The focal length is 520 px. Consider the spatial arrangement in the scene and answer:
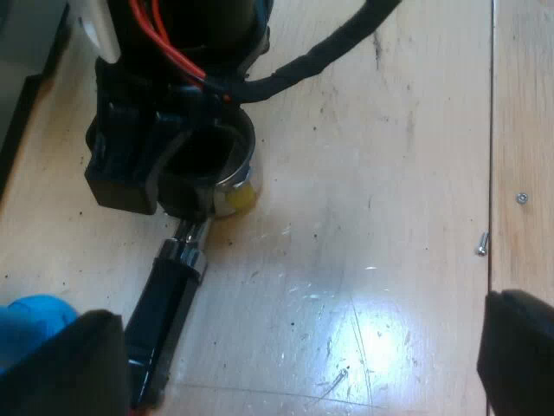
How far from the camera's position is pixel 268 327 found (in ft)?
0.915

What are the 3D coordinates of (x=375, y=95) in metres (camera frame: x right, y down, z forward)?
(0.056, -0.077, 0.324)

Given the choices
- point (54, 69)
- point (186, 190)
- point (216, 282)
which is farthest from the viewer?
point (54, 69)

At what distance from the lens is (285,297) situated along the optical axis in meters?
0.284

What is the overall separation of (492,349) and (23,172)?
0.296 m

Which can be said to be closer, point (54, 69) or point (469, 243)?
point (469, 243)

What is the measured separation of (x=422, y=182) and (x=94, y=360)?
0.236 metres

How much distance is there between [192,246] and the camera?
282mm

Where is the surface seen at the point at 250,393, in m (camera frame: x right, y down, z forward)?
(-0.017, 0.088, 0.268)

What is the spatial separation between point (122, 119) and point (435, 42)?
22.5 cm

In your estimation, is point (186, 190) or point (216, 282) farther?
point (216, 282)

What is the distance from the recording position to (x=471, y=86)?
0.321 metres

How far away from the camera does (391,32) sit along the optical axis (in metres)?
0.340

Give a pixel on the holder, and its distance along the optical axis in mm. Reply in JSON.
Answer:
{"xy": [227, 178], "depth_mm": 258}

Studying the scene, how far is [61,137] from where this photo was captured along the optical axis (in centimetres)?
32.9

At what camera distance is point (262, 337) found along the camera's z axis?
0.277 m

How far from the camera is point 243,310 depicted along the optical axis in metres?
0.283

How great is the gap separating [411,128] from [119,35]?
0.614 ft
